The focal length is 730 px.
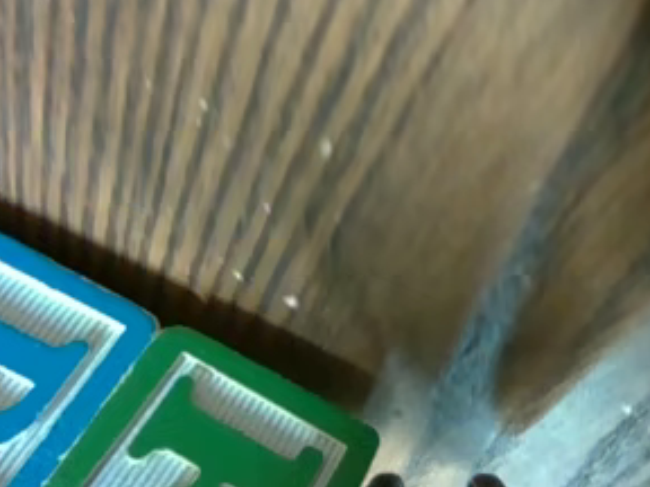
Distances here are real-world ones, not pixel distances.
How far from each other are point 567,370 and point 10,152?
7.2cm

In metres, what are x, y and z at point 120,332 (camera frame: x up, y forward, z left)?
(-0.011, 0.098, 0.026)

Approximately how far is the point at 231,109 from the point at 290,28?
1.3 cm

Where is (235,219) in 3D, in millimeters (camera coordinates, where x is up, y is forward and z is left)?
(3, 85, 10)

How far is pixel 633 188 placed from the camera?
0.060 metres

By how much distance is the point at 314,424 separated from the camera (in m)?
0.095

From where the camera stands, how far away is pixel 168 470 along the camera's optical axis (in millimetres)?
91

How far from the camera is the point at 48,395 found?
9.4cm

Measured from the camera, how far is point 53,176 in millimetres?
95

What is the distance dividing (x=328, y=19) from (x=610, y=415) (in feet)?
0.179

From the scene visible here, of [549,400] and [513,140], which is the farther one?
[549,400]

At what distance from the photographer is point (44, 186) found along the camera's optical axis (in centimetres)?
9.7

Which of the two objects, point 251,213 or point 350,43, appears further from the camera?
point 251,213

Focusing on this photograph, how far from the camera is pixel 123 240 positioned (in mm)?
98

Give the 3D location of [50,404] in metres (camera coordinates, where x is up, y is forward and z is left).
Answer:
(-0.019, 0.093, 0.032)

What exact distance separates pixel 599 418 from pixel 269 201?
4.6 cm

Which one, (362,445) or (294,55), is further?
(362,445)

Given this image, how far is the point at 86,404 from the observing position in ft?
0.307

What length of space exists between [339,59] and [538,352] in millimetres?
39

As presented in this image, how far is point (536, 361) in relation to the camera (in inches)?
3.17
